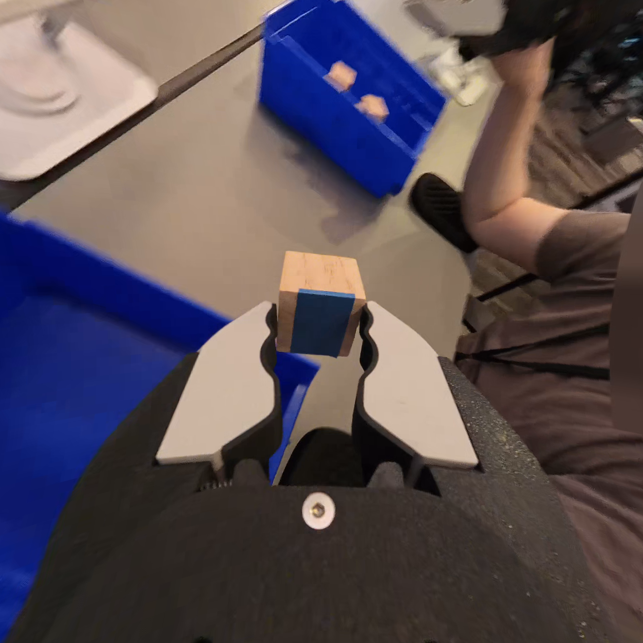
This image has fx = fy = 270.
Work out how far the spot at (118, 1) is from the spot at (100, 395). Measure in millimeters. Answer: 561 millimeters
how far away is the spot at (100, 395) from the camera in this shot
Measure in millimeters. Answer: 258 millimeters
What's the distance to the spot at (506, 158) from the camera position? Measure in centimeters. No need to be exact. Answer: 44 centimeters
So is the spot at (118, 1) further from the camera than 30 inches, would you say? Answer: no
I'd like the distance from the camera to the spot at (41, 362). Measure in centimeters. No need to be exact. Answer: 25 centimeters
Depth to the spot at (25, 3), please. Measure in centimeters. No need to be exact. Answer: 20 centimeters
